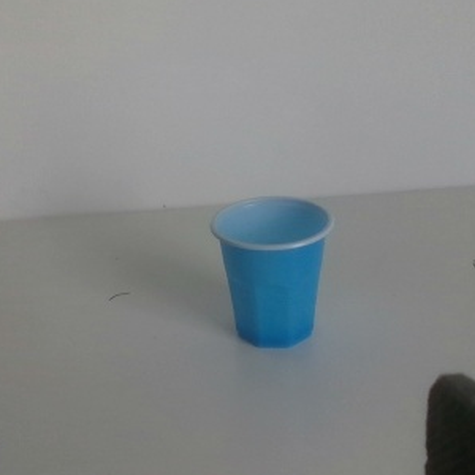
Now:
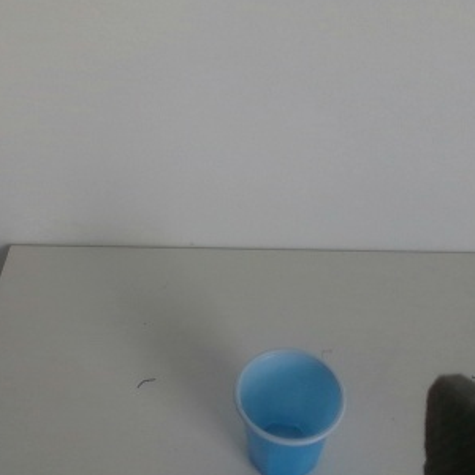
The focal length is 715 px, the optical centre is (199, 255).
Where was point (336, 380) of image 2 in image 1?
[320, 202]
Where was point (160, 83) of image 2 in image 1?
[119, 3]
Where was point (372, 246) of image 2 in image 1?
[348, 190]
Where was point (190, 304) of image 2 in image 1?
[164, 243]
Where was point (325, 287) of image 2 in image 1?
hidden
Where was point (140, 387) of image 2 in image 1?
[111, 299]
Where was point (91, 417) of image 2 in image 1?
[57, 324]
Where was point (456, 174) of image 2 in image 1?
[418, 90]
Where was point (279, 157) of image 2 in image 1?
[241, 83]
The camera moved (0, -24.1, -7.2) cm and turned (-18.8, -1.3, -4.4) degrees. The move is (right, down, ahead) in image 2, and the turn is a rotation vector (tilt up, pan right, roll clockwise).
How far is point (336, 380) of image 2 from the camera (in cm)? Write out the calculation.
In image 1: (320, 202)
Lens distortion: small
With the camera's turn undone = (320, 202) rotated by (18.8, 1.3, 4.4) degrees = (361, -38)
Parallax in y = -38 - 380 = -418 px
Pixels from centre = -38 - 255 = -293 px
Depth = (focal length * move down - pixels from centre * move ahead) / parallax = (715 * (-24.1) - (-293) * (-7.2)) / (-418) = (-17231.5 - 2109.6) / (-418) = -19341.1 / (-418) = 46.3 cm
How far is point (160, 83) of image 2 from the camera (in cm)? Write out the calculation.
In image 1: (119, 3)
Lens distortion: small
With the camera's turn undone = (119, 3) rotated by (18.8, 1.3, 4.4) degrees = (155, -313)
Parallax in y = -313 - 83 = -396 px
Pixels from centre = -313 - 255 = -568 px
Depth = (focal length * move down - pixels from centre * move ahead) / parallax = (715 * (-24.1) - (-568) * (-7.2)) / (-396) = (-17231.5 - 4089.6) / (-396) = -21321.1 / (-396) = 53.8 cm
